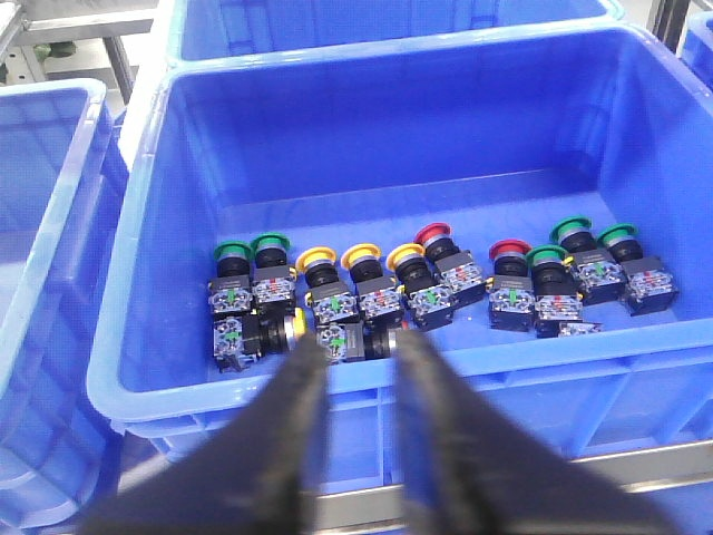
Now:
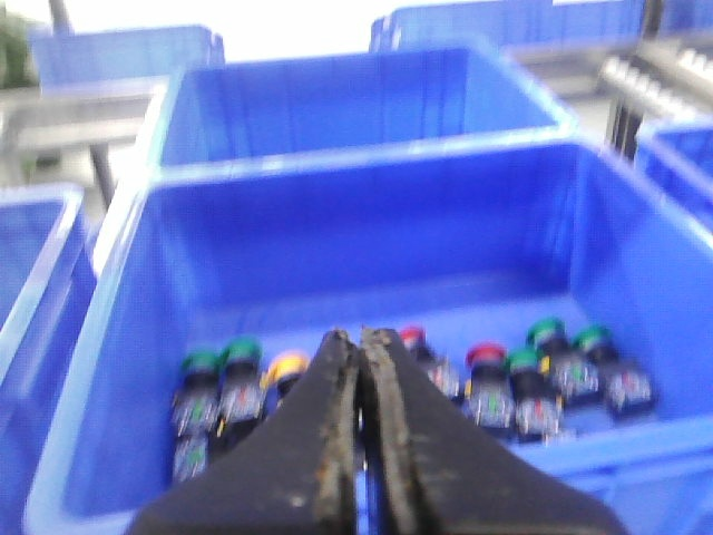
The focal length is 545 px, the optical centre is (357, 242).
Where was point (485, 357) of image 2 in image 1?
[508, 253]
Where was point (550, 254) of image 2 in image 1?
[582, 152]
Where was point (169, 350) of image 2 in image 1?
[201, 241]
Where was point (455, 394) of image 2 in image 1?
[476, 285]
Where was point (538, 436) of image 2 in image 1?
[556, 323]
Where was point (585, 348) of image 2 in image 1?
[610, 245]
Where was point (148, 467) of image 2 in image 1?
[189, 346]
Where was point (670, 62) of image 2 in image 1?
out of view
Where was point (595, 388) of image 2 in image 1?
[616, 284]
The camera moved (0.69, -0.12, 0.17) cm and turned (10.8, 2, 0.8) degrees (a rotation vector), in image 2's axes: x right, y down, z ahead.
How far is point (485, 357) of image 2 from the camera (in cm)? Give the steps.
Same point in image 1: (508, 253)
Lens distortion: small
Corrected for the turn = (508, 253) rotated by (-10.8, -2, -0.8) degrees = (492, 355)
Disparity in x = 492 − 485 = 7 px, too small to triangulate
Estimated depth ≈ 48.3 cm
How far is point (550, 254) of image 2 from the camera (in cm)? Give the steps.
Same point in image 1: (582, 152)
Lens distortion: small
Corrected for the turn = (582, 152) rotated by (-10.8, -2, -0.8) degrees = (557, 253)
Disparity in x = 557 − 550 = 7 px, too small to triangulate
Estimated depth ≈ 59.7 cm
